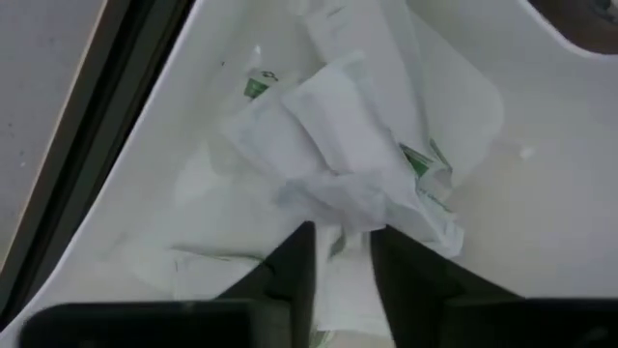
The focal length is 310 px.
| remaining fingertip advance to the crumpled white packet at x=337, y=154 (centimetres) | 1.2 |
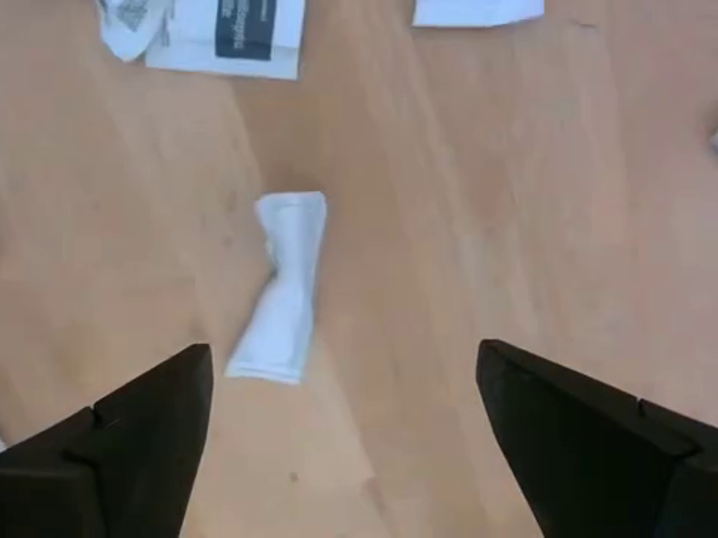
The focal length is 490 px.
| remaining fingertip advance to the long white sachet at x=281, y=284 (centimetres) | 9.2 |
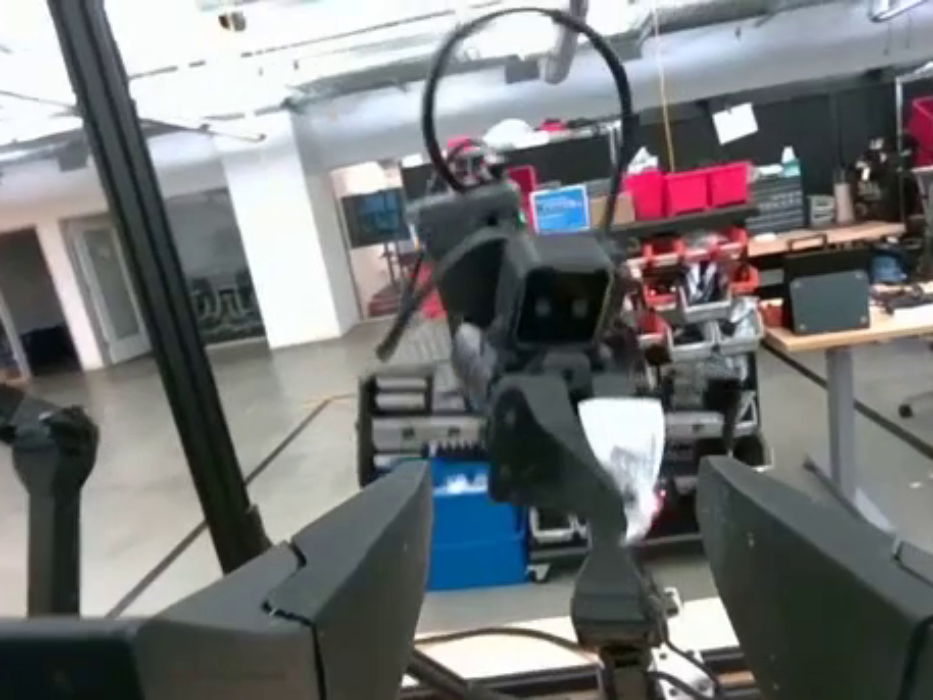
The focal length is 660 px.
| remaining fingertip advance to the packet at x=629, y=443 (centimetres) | 12.1 |
